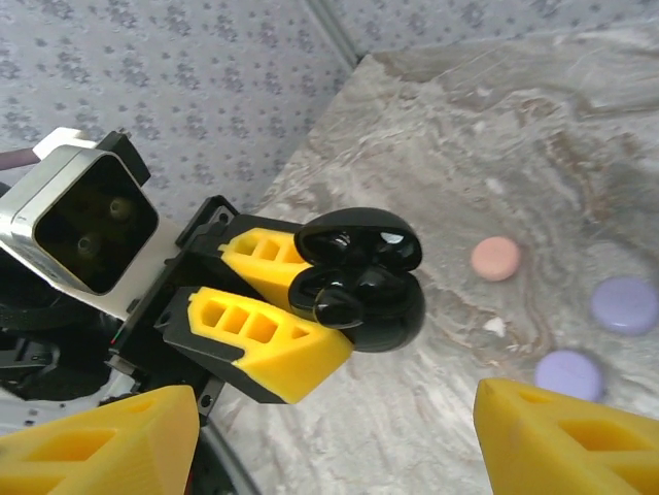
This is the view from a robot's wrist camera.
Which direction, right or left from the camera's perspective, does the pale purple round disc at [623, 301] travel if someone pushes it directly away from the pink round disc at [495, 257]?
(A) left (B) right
B
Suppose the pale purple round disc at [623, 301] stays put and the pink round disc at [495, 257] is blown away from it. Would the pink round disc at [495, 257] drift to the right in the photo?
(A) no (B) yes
A
